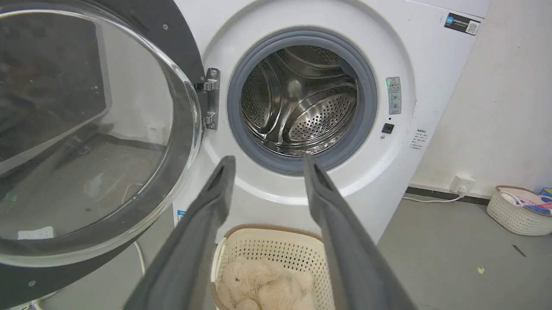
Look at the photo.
Question: I need to know: is pixel <330, 113> nearer the camera than pixel <175, 23> is? (yes/no)
Answer: no

Question: From where the camera is, is pixel <289, 133> the more distant one compared to pixel <177, 186>? (yes/no)
Answer: yes

Question: quick check: pixel <428, 284> or pixel <448, 224> closer to cam?
Answer: pixel <428, 284>

Question: camera to pixel <497, 283> distance pls
Report lengths in cm.
Answer: 69.9 centimeters

Question: I want to know how far pixel <497, 283> is from pixel <175, 23>. Report lengths in cm.
Answer: 122.8 centimeters

Question: How far do you reckon pixel <330, 113> is from pixel <428, 284>? Report lengths in cm.
Answer: 68.5 centimeters

Question: What distance is there between pixel <448, 224> and pixel <289, 133>? Report lengths in cm.
Answer: 86.6 centimeters

